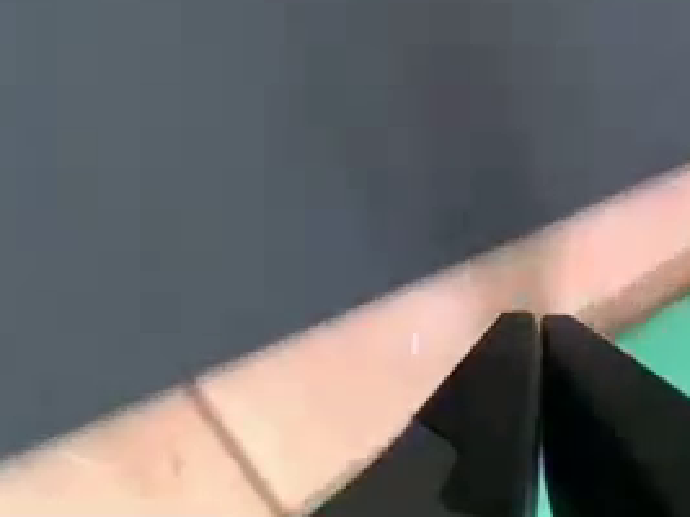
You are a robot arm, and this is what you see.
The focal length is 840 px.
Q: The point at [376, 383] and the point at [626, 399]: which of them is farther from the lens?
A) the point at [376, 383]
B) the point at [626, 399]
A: A
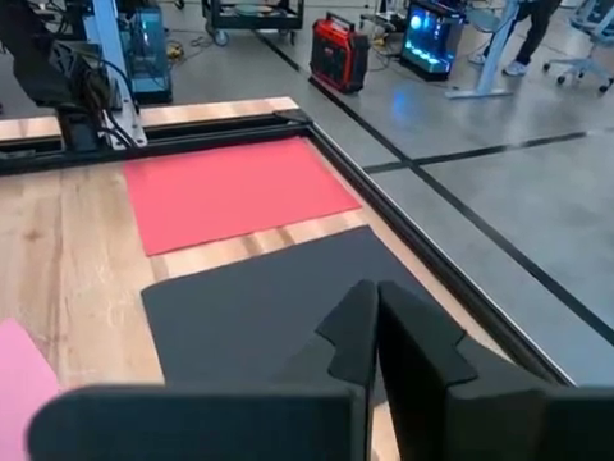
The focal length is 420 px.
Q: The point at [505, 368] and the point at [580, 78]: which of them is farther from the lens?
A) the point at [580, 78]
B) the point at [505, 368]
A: A
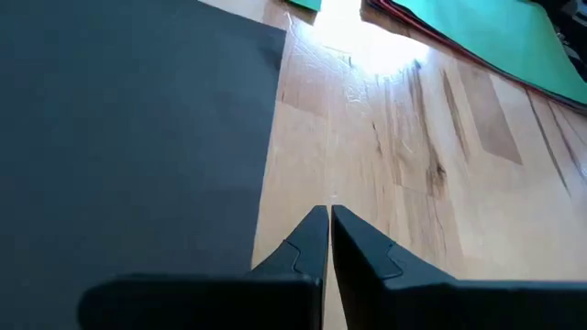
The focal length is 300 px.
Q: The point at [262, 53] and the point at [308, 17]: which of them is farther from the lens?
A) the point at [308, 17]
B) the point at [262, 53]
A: A
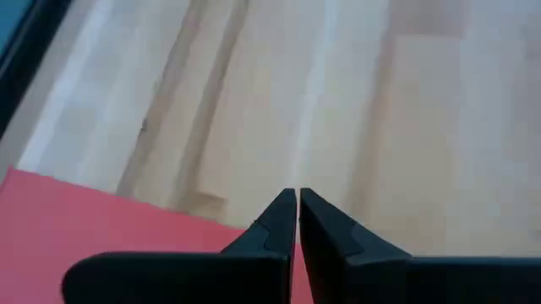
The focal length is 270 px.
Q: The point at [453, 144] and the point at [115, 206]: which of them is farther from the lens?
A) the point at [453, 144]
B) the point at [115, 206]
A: B
